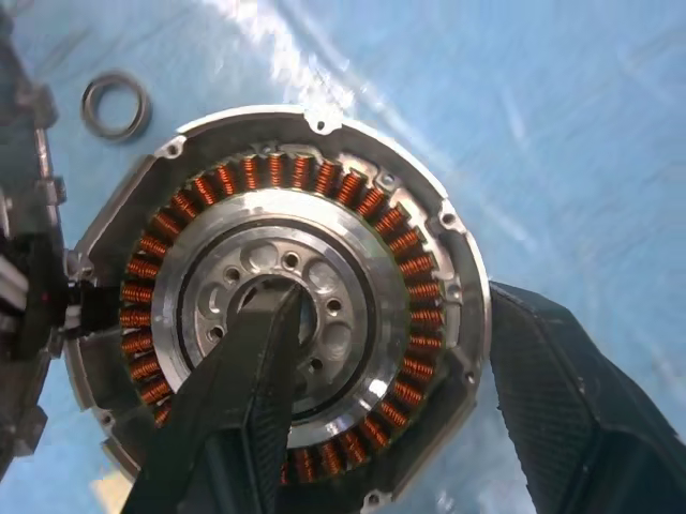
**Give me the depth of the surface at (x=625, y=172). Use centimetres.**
It's about 11.6cm away.

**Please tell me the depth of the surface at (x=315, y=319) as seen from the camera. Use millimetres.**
Looks like 106mm.

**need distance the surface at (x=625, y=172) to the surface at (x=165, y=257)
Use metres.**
Estimated: 0.126m.

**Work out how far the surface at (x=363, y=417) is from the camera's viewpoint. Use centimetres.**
Depth: 10.7cm.

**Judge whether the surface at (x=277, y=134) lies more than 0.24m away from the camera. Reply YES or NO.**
NO

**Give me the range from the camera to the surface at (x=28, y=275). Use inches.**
That's 3.3in.

